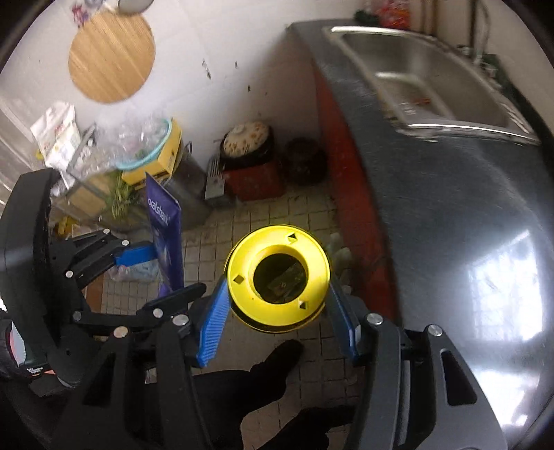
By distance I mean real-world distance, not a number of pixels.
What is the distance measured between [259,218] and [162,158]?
1.809ft

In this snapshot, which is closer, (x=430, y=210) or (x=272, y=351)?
(x=430, y=210)

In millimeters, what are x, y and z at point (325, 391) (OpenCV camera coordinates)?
(196, 683, 670)

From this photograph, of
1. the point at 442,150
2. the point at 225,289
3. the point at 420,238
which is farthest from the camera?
the point at 442,150

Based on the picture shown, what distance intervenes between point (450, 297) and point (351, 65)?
0.373 metres

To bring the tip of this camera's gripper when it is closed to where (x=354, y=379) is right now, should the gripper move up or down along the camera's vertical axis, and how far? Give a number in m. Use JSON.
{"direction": "down", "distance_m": 0.588}

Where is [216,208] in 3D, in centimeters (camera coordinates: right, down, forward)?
(-33.7, -10.0, 111.1)

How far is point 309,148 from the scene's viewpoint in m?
0.926

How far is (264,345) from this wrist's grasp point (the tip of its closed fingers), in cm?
82.4

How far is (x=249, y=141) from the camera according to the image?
2.701 feet

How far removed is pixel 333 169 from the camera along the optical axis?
30.87 inches

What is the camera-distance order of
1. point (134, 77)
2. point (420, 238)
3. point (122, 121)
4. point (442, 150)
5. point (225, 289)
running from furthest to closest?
point (122, 121)
point (134, 77)
point (442, 150)
point (420, 238)
point (225, 289)

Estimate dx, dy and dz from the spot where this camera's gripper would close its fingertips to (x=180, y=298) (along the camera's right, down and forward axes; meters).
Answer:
(-0.071, 0.014, 0.005)

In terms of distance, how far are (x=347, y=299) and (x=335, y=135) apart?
569mm

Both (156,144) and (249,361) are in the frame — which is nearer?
(156,144)

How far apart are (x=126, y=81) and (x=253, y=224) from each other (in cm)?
93.5

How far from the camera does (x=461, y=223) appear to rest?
5.81 inches

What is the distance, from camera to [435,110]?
20.3cm

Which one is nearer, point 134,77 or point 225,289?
point 225,289

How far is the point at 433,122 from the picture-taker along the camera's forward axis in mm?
187

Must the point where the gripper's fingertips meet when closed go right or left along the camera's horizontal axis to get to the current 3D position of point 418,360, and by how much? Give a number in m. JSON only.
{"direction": "right", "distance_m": 0.053}

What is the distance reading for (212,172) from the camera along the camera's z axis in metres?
1.058

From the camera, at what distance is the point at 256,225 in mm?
1051

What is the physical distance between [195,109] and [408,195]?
3.123 ft

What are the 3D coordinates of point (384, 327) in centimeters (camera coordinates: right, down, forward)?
(4.0, 3.8, 6.6)

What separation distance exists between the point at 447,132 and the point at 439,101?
8.7 cm

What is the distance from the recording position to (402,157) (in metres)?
0.187
